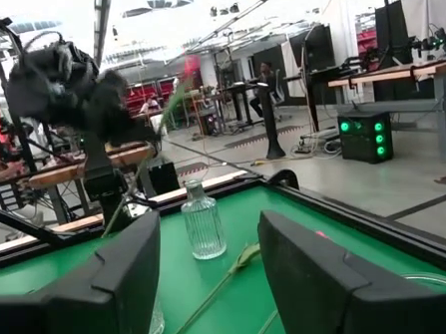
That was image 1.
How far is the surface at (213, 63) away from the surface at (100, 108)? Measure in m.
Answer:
Around 5.60 m.
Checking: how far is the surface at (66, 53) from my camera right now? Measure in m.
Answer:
Maybe 0.49 m.
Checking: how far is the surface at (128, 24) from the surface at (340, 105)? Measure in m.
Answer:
About 3.57 m, straight-line.
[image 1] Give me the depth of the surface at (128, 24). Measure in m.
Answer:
Roughly 5.21 m from the viewpoint.
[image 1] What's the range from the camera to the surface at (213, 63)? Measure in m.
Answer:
Roughly 5.78 m.
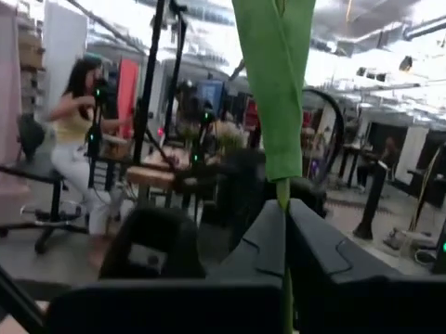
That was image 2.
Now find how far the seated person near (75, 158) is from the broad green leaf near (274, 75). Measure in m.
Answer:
I get 2.28 m.
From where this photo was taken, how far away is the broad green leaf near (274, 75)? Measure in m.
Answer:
Looks like 0.10 m.
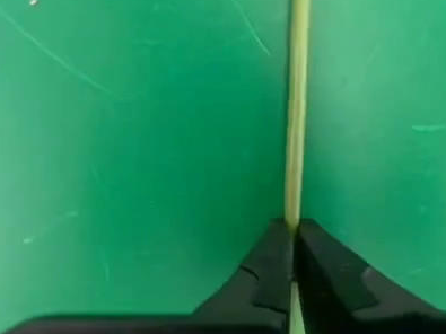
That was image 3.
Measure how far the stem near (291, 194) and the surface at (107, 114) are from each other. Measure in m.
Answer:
Estimated: 0.05 m.
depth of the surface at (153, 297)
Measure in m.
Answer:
Approximately 0.11 m.
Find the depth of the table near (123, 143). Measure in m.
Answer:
That's 0.10 m.
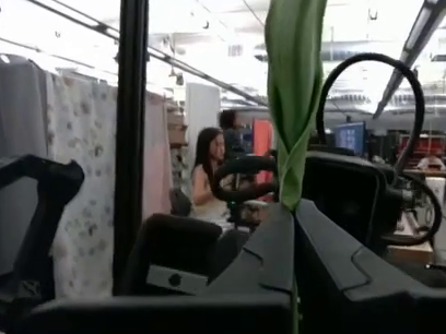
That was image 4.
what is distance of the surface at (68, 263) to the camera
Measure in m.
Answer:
The depth is 2.69 m.
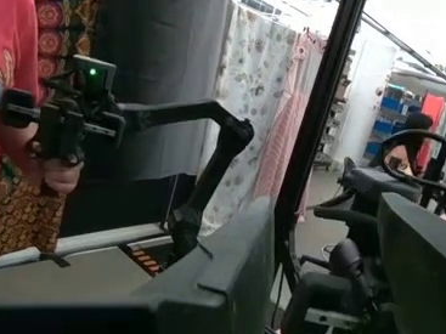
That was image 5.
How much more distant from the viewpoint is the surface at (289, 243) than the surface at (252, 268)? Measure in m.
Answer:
by 0.65 m
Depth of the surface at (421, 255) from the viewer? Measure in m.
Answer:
Estimated at 0.08 m.
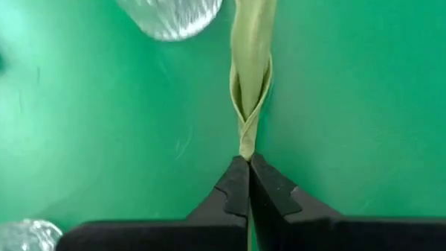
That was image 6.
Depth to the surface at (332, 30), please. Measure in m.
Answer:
Maybe 0.12 m.
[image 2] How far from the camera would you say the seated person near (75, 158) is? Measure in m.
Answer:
Close to 2.14 m.
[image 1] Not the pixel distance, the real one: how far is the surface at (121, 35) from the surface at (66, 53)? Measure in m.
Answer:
Around 5.33 m.
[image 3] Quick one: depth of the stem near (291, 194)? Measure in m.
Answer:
Close to 0.10 m.
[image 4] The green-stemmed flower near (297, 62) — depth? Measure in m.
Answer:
0.10 m.
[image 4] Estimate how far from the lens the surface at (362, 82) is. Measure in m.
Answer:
Estimated at 4.83 m.
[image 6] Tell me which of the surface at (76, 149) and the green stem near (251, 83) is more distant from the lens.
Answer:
the surface at (76, 149)
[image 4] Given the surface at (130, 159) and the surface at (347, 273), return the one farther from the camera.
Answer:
My answer is the surface at (130, 159).
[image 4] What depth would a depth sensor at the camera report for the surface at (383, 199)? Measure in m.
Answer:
0.19 m or so.
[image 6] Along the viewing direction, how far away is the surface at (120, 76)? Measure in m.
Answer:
About 0.15 m from the camera.
